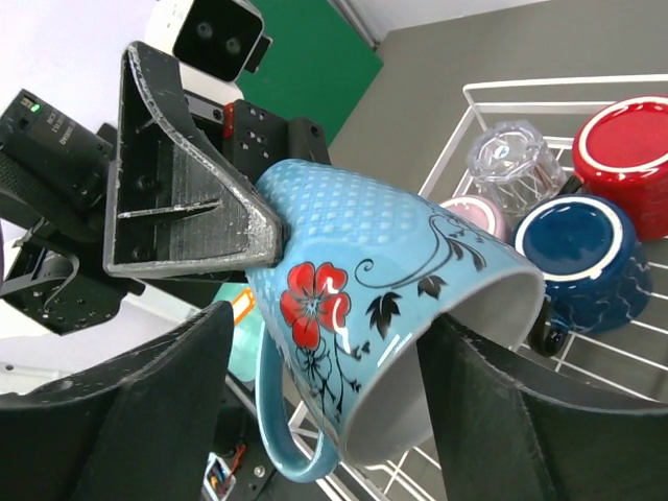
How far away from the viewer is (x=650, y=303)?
14.02 inches

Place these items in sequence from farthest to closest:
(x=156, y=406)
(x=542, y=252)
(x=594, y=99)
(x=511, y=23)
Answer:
(x=511, y=23) → (x=594, y=99) → (x=542, y=252) → (x=156, y=406)

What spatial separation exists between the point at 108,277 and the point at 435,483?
0.336m

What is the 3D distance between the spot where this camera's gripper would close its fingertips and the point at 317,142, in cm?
12.9

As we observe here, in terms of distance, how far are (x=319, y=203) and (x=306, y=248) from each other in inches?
0.69

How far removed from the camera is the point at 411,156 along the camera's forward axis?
636mm

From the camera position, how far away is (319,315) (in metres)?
0.112

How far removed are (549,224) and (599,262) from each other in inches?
1.88

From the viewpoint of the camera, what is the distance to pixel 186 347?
0.100 metres

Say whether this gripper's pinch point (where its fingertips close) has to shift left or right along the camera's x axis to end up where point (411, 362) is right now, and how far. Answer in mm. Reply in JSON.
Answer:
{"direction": "right", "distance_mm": 33}

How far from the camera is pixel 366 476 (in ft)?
1.364

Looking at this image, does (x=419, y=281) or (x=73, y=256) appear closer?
(x=419, y=281)

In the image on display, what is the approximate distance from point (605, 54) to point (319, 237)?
0.568 meters

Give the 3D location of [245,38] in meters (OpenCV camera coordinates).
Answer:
(-0.050, -0.121, 0.228)

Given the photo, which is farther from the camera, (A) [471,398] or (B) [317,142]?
(B) [317,142]

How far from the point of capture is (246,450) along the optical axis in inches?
21.51

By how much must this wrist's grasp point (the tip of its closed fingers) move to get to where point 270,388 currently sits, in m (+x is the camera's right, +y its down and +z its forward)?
(-0.023, 0.036, 0.021)

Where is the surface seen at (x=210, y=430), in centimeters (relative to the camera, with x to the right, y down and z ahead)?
(-3.7, 5.2, 12.0)

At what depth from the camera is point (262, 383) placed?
0.171m

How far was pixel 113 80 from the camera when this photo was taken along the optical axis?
0.646 meters

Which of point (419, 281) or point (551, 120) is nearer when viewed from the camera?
point (419, 281)

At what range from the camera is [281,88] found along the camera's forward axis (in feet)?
2.375

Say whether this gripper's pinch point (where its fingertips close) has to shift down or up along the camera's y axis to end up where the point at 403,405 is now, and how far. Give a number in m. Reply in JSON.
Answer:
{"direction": "down", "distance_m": 0.035}

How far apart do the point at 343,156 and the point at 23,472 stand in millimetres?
729

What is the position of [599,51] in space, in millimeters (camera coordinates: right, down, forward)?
(336, -256, 511)

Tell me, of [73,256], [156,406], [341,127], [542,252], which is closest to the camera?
[156,406]

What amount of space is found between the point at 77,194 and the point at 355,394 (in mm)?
210
